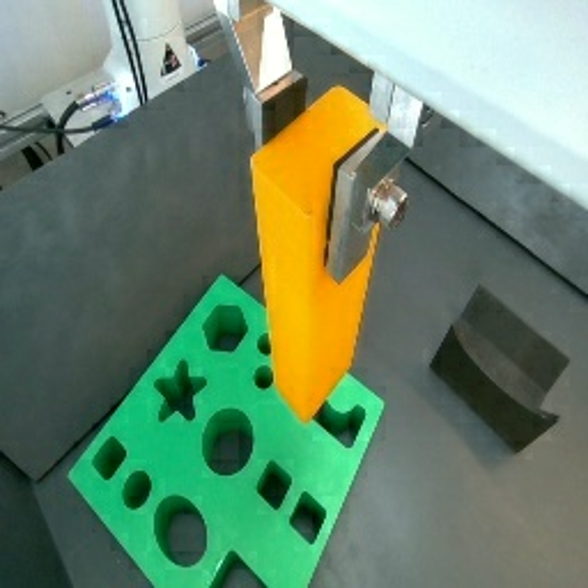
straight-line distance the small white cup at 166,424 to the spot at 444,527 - not visible
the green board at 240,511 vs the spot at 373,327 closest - the green board at 240,511
